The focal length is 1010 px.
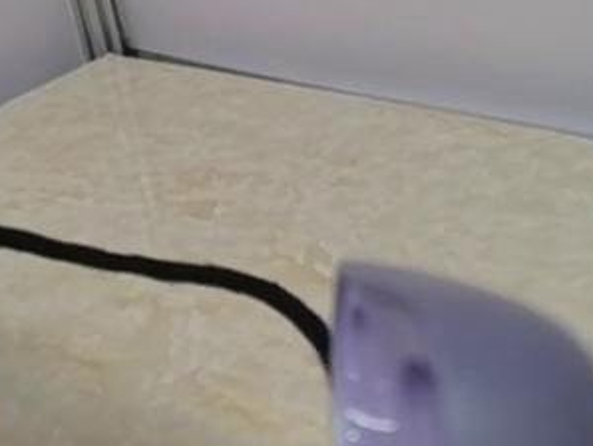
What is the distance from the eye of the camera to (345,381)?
0.10 metres

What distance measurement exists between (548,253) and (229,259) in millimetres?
184

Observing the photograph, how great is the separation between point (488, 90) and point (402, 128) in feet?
0.26

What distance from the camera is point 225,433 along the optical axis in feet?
1.52

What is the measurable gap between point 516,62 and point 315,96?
0.16 m

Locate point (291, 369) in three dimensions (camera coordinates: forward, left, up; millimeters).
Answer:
(500, 2, -72)

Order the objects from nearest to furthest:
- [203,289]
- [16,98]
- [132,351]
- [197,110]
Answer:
[132,351] → [203,289] → [197,110] → [16,98]

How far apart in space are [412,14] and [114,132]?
10.00 inches

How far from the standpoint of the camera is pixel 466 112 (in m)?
0.77

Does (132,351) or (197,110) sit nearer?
(132,351)

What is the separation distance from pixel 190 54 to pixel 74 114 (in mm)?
162

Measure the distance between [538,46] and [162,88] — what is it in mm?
335

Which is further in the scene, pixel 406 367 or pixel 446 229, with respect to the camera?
pixel 446 229

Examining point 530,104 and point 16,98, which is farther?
point 16,98

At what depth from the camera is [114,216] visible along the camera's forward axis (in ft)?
2.21

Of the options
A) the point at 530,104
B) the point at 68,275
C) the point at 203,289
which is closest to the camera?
the point at 203,289

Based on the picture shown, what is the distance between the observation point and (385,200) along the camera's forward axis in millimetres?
636

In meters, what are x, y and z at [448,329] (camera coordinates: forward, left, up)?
(0.077, -0.012, -0.008)

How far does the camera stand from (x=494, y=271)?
21.58 inches

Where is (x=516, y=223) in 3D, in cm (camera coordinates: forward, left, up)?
(58.8, -12.8, -0.1)

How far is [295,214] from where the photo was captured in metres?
0.64

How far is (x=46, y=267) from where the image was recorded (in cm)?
62.7

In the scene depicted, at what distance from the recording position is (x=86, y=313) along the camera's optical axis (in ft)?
1.88
